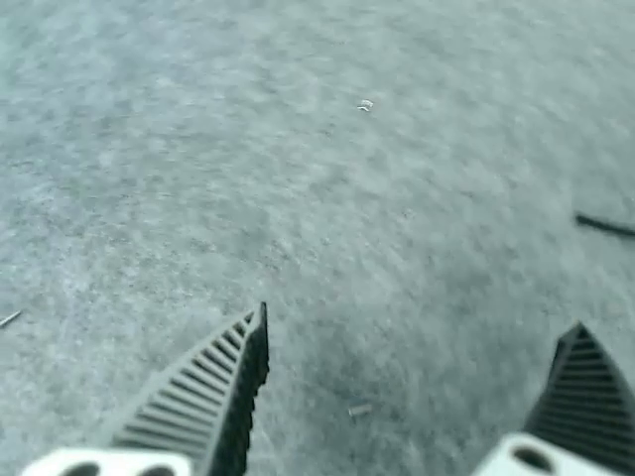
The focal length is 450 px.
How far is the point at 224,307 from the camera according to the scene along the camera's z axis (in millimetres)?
175

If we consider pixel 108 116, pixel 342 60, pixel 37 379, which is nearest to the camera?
pixel 37 379

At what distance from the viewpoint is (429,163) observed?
0.680 feet

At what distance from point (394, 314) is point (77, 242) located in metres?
0.13

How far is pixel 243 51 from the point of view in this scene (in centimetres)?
21.8

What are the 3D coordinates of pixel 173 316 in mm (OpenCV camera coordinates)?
(-54, 31, 172)

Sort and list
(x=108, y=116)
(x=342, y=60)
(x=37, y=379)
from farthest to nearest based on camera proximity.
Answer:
(x=342, y=60) → (x=108, y=116) → (x=37, y=379)

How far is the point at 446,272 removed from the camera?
18.9 centimetres

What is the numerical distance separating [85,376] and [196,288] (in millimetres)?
49

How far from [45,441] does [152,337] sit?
47 mm

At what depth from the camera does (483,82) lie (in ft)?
0.74

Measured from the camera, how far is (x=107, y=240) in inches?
7.03

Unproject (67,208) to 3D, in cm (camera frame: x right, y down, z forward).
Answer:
(-9.9, -1.1, 18.1)

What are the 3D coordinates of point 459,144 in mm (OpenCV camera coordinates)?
(69, -44, 213)

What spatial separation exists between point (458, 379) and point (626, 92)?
0.590 ft

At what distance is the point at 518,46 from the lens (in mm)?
238

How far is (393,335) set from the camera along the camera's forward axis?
178 millimetres

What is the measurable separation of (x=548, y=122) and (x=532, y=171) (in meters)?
0.03

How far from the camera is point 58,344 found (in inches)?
6.44

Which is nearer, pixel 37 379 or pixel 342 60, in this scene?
pixel 37 379

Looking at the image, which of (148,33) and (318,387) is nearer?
(318,387)

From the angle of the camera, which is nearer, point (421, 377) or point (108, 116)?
point (421, 377)

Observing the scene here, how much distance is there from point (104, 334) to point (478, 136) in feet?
0.60
